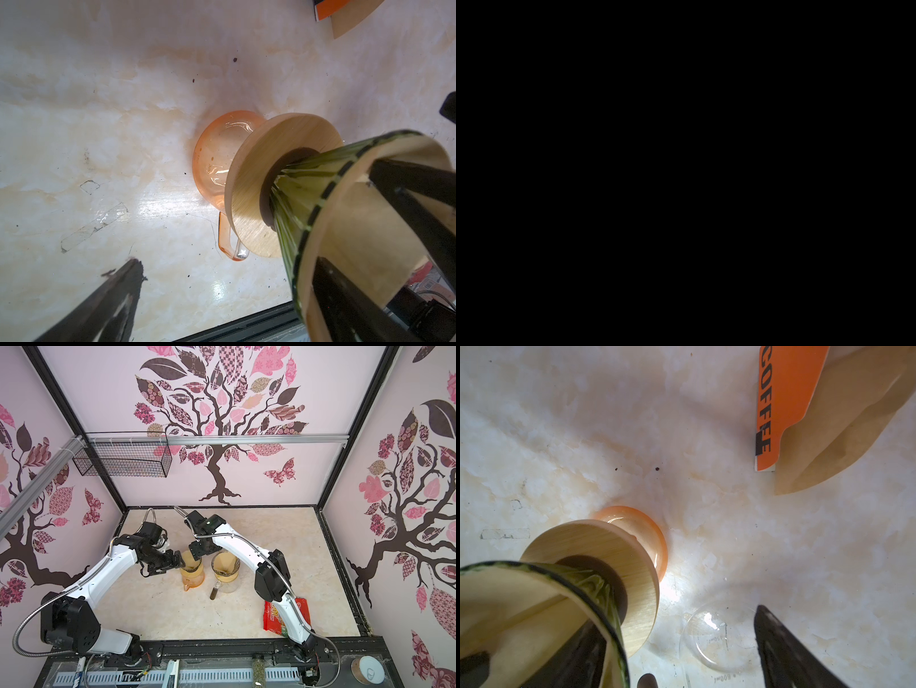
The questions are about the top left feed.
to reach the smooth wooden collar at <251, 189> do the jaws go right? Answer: yes
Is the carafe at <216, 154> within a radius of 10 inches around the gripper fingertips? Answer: yes
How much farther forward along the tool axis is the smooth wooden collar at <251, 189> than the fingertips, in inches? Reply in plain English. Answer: In the gripper's forward direction, the gap from the tips to the smooth wooden collar at <251, 189> measures 1.5 inches.
